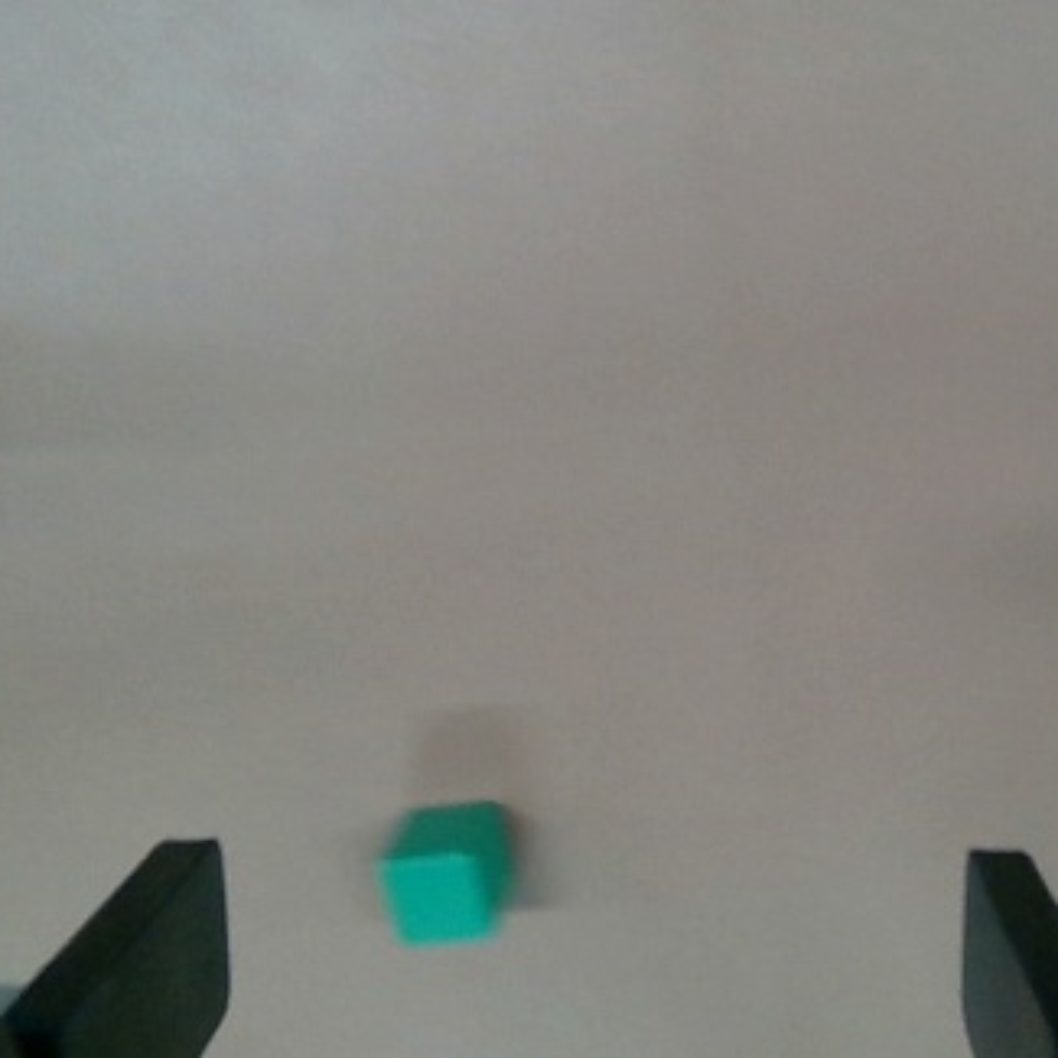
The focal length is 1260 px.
breadth of the green cube = 6.3 centimeters.
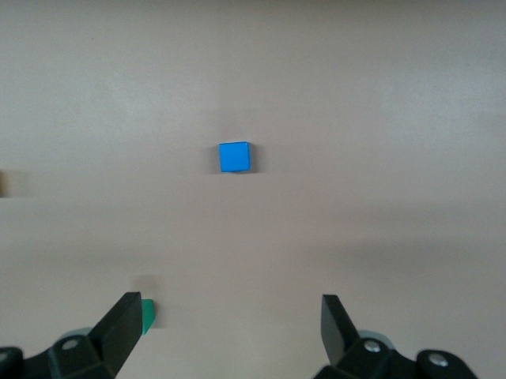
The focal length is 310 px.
breadth of the small bright blue matte cube located at (234, 153) = 5.0 centimeters.
